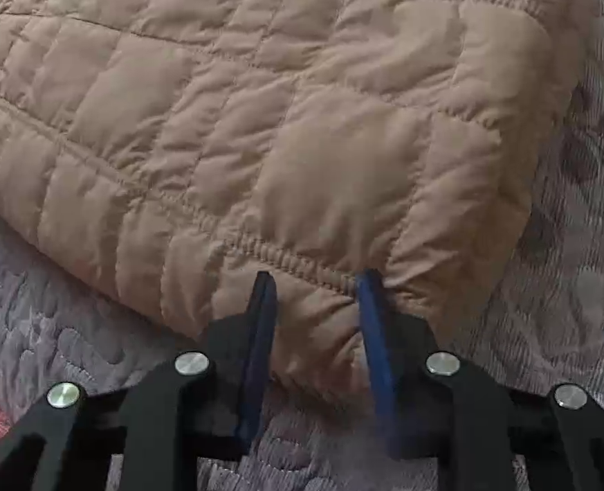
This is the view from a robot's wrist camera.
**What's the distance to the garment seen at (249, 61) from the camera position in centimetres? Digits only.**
15.6

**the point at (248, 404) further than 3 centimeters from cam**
yes

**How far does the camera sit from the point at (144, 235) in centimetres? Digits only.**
15.7

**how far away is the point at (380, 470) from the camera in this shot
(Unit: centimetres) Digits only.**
16.1

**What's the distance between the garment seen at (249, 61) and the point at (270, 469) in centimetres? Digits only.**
17.4

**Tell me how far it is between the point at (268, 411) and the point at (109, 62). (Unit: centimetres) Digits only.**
17.8

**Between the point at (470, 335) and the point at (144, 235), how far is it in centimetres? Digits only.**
13.5

